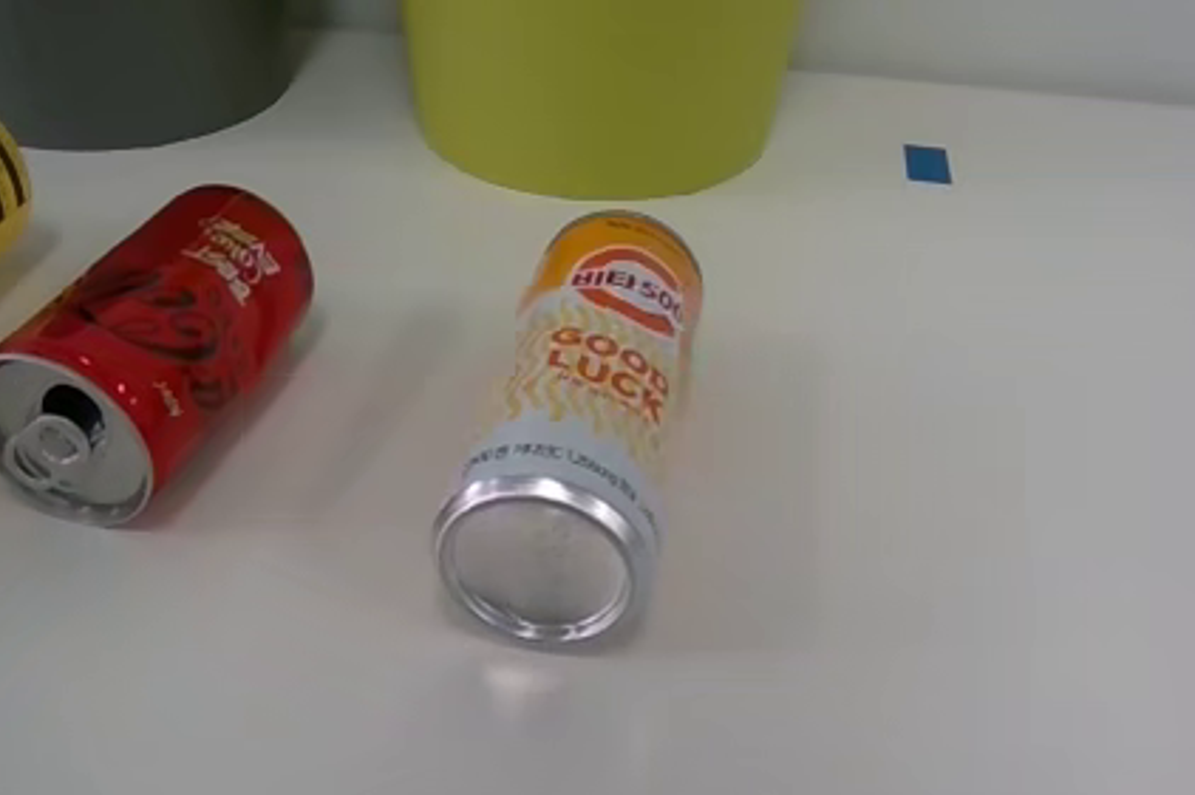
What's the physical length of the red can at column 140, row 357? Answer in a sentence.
It measures roughly 0.111 m.
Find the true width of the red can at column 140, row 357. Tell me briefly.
Somewhere near 0.052 m.
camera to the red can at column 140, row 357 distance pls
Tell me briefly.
0.278 m, roughly.
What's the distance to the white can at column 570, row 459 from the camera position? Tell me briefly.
Close to 0.244 m.
